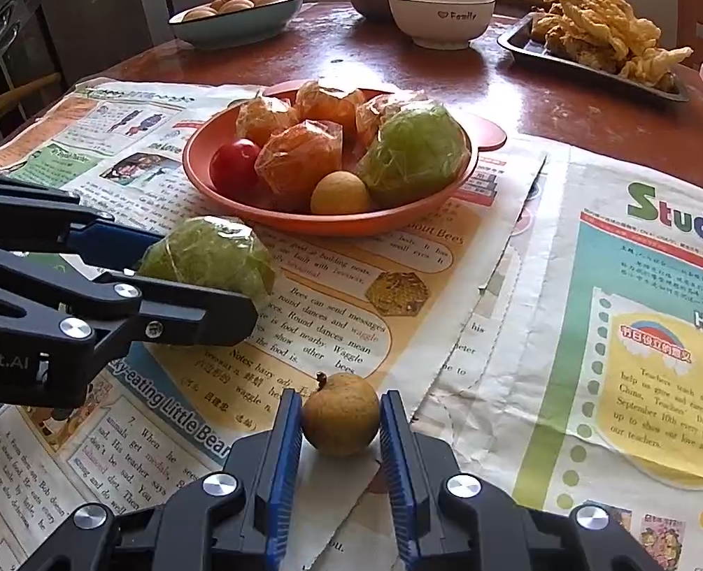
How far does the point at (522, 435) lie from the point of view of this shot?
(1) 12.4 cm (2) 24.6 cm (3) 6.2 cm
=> 1
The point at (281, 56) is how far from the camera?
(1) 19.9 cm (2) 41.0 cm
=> 2
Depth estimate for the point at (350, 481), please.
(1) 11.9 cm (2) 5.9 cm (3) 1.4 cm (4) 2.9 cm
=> 1
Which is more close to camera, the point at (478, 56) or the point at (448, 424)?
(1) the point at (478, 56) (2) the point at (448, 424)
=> 2
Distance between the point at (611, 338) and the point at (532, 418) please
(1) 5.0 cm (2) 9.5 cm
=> 1
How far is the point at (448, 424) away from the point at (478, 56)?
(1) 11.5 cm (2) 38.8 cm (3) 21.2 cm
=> 2
